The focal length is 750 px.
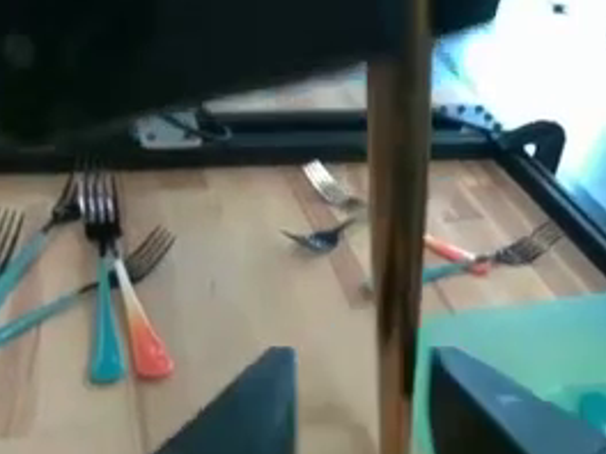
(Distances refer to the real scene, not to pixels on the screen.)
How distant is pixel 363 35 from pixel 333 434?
13.70 inches

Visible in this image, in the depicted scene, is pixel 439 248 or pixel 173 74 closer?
pixel 173 74

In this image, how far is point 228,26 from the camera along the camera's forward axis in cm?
9.4

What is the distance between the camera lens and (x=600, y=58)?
3799 millimetres

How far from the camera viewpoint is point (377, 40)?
8.2 centimetres

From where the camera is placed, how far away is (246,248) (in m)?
0.548

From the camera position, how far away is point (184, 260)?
52.9 centimetres

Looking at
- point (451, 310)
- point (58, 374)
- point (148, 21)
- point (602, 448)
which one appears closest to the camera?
point (602, 448)

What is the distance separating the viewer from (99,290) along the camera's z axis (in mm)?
484

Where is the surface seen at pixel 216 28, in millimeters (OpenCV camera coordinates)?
(-11, -25, 96)

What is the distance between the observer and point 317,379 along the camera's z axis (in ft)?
1.443

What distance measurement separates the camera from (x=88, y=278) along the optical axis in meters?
0.500

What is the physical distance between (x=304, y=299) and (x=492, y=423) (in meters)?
0.425

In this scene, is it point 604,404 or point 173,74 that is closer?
point 173,74

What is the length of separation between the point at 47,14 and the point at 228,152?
1.729 feet

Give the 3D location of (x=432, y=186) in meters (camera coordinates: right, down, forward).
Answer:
(0.113, -0.035, 0.655)

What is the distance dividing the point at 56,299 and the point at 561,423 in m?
0.441

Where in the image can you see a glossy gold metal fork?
(395, 124)
